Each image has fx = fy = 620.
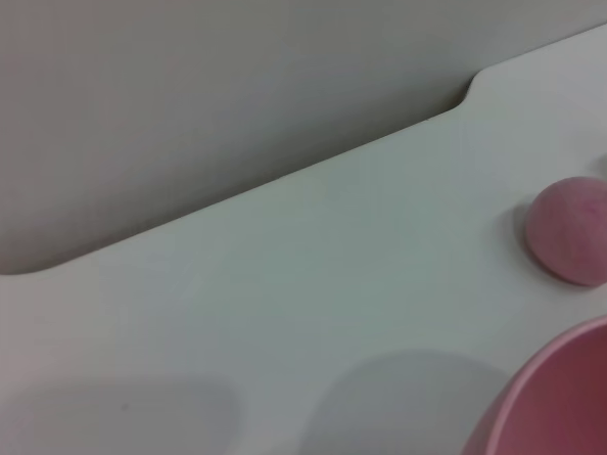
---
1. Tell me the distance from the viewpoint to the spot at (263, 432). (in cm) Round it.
29 cm
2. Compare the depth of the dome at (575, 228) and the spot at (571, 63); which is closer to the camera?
the dome at (575, 228)
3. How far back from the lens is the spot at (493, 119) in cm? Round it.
46 cm
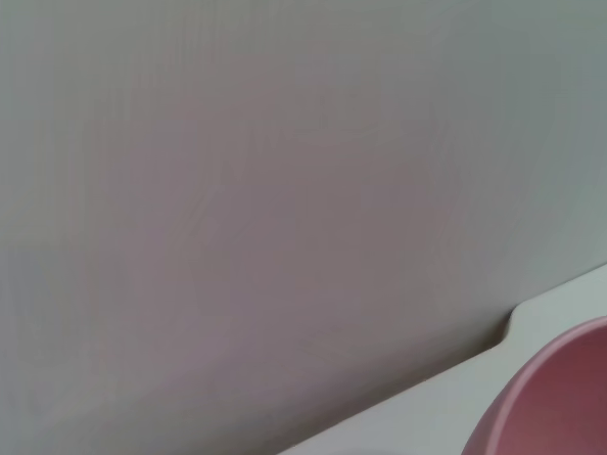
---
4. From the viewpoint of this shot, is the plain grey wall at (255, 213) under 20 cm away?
no
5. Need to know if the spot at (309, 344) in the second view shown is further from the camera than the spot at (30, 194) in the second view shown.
yes
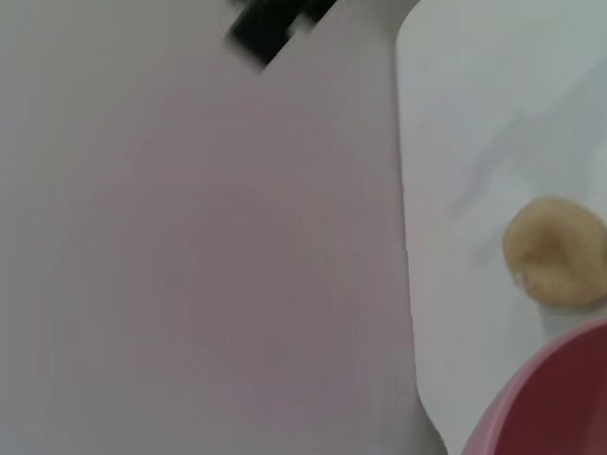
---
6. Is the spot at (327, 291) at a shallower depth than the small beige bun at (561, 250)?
no
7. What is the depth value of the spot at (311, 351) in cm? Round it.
41 cm
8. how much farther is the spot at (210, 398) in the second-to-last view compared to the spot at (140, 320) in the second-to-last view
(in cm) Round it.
6 cm
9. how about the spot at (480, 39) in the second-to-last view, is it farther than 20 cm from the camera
yes
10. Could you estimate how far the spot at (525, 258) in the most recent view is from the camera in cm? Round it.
34 cm
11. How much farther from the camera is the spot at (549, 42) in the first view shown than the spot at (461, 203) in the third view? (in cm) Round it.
7 cm
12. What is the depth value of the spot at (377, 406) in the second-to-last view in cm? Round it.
41 cm
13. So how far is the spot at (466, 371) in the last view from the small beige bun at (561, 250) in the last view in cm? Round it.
11 cm
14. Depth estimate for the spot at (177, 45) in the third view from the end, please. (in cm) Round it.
30 cm
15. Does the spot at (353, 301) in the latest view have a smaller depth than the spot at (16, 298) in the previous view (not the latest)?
no
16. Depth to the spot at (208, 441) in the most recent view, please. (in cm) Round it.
34 cm
